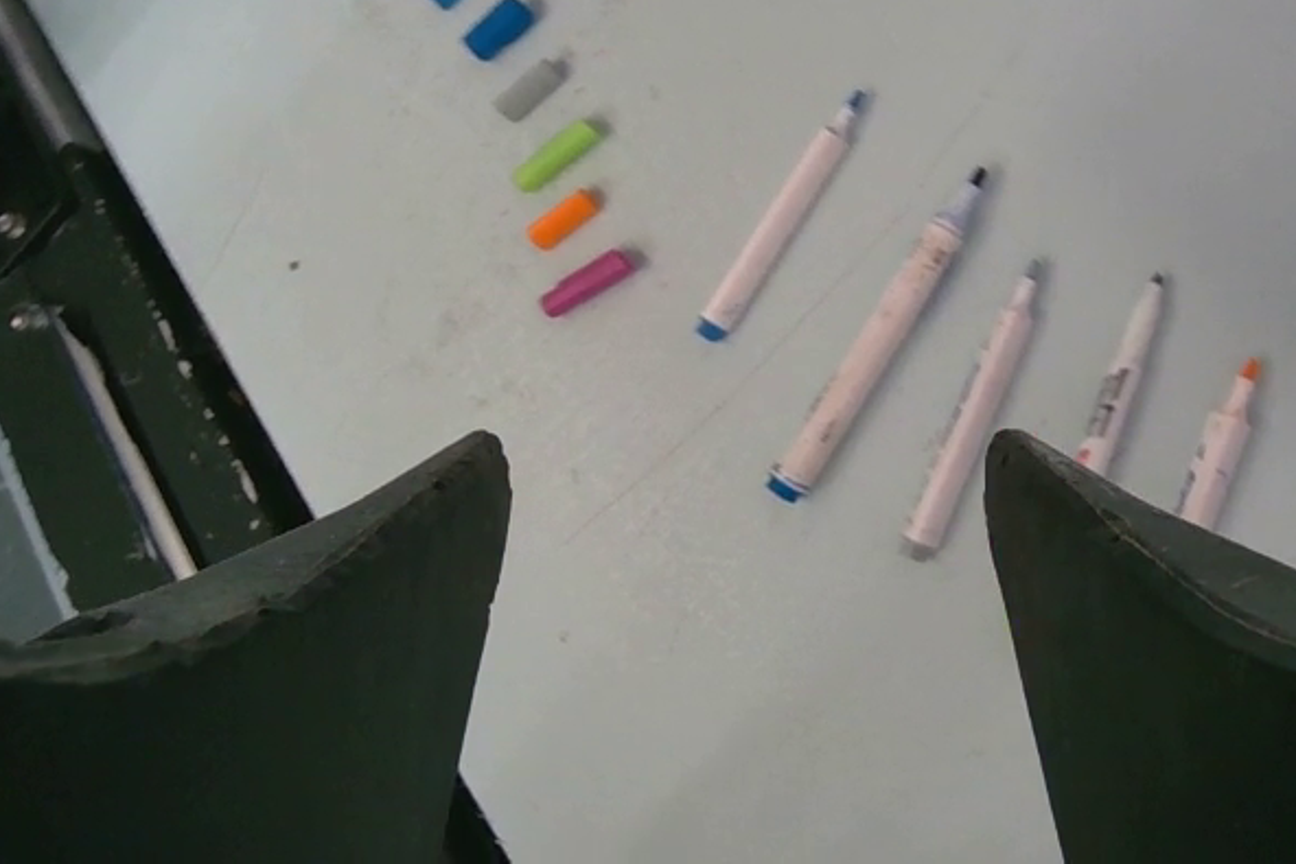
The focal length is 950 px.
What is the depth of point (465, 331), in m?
0.41
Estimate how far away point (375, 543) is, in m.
0.10
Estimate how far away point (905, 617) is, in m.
0.33
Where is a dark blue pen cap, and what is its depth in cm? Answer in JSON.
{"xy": [504, 22], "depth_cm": 42.2}
